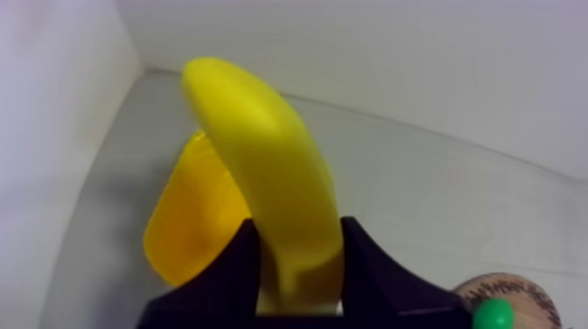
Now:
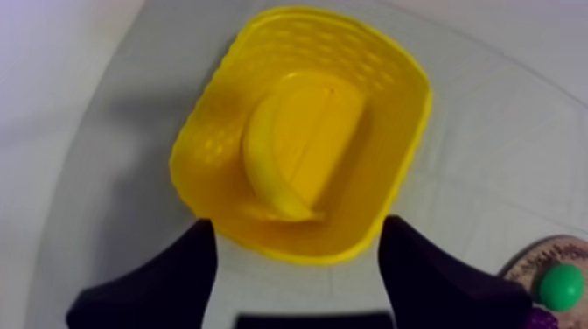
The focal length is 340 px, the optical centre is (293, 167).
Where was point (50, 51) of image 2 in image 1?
[47, 150]
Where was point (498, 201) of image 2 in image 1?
[420, 253]
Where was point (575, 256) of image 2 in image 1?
[507, 290]
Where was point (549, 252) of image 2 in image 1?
[477, 290]
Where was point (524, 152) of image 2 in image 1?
[443, 208]
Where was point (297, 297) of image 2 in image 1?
out of view
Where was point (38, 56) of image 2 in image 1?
[39, 155]
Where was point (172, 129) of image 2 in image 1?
[146, 214]
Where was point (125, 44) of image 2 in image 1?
[105, 144]
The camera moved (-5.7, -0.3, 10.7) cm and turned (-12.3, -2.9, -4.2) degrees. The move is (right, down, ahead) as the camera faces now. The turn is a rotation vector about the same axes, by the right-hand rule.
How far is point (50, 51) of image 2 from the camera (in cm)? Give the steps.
In image 1: (47, 150)
Lens distortion: too large to triangulate
Depth ≈ 30.6 cm
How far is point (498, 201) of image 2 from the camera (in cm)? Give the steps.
In image 1: (420, 253)
Lens distortion: too large to triangulate
Depth ≈ 38.7 cm
